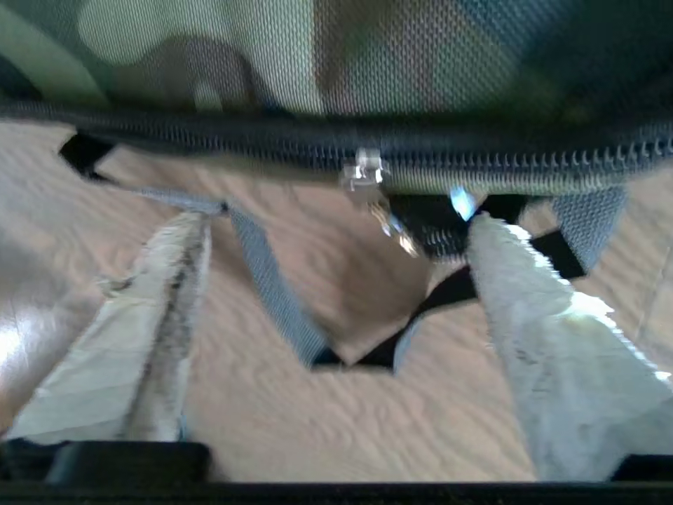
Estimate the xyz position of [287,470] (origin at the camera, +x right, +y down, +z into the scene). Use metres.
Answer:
(-0.043, 0.193, 0.396)

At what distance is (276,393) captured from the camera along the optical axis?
0.368 meters

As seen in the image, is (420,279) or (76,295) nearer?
(420,279)

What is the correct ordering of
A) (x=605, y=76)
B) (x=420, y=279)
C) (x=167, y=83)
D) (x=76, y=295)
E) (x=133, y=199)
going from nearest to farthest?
1. (x=605, y=76)
2. (x=167, y=83)
3. (x=420, y=279)
4. (x=133, y=199)
5. (x=76, y=295)

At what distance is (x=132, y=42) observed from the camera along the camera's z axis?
0.116 m

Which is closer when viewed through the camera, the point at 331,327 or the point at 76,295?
the point at 331,327

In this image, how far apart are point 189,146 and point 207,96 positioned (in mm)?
16

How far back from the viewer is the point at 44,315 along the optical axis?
0.500 metres

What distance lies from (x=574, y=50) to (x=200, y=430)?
44.9 cm

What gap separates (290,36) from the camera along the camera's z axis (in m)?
0.098

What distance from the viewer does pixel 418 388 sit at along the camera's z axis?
30.4 cm

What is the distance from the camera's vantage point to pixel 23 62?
0.134m

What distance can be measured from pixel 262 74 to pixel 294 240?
207mm

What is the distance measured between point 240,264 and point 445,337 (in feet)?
0.507

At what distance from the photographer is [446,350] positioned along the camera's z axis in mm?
286

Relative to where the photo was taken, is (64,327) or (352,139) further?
(64,327)

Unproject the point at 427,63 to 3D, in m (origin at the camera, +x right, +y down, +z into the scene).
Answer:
(0.018, -0.038, 0.092)

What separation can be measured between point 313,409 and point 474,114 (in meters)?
0.305

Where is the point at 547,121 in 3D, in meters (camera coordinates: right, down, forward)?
(0.042, -0.026, 0.092)

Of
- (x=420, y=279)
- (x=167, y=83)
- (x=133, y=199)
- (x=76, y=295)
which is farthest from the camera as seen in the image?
(x=76, y=295)

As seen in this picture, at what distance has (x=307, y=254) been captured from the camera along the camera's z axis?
1.011ft

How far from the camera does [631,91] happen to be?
3.45 inches

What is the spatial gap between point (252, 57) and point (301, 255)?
0.694 ft
